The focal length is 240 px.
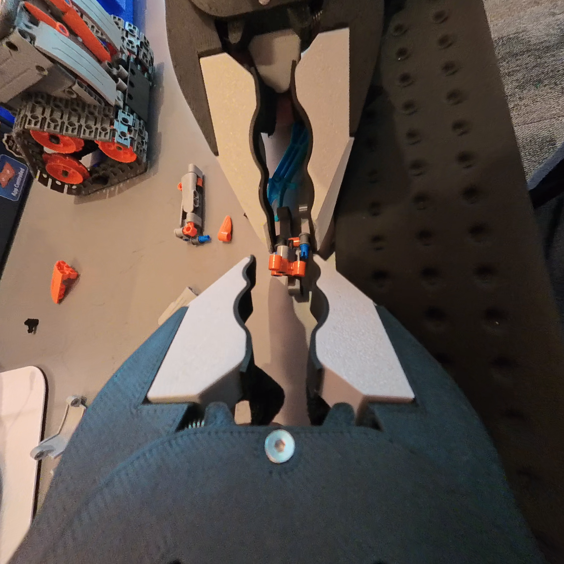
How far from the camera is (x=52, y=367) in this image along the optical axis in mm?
235

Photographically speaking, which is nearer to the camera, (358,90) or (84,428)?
(84,428)

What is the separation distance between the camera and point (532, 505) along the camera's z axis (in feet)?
0.31

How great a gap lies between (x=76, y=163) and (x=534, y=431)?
0.41 metres

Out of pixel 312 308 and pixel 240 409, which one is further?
pixel 240 409

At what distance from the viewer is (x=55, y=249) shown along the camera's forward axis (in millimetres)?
277

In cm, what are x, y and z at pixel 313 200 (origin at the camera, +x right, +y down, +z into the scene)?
(1.8, -4.6, 13.2)

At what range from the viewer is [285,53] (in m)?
0.12

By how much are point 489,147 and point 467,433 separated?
0.483 feet

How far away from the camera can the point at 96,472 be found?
0.160 feet

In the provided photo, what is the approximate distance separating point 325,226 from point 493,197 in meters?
0.09

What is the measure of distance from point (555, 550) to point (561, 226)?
15.6 centimetres

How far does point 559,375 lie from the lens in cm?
10.0

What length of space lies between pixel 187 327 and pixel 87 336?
0.21 m

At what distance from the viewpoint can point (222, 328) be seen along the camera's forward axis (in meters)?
0.08

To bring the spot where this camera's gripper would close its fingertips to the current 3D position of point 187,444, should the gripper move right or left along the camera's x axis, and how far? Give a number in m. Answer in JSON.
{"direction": "left", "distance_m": 0.020}

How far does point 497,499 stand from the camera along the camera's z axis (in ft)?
0.15

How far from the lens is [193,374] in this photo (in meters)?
0.07

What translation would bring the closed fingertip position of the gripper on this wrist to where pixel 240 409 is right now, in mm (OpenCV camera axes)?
(-29, 103, 11)

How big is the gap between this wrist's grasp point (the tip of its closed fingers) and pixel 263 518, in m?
0.12

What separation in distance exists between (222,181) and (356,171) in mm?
120

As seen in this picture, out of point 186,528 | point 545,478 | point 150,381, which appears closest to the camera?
point 186,528

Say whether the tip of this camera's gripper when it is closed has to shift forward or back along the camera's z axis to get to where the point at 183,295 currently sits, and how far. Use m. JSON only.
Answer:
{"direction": "forward", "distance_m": 0.040}

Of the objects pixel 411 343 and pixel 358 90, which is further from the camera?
pixel 358 90

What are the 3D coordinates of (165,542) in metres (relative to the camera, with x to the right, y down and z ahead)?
(-0.019, 0.042, 0.038)

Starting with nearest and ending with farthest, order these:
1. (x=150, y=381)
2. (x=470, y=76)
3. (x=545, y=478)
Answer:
(x=150, y=381) → (x=545, y=478) → (x=470, y=76)

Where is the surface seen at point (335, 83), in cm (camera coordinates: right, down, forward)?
(2.5, -9.1, 10.9)
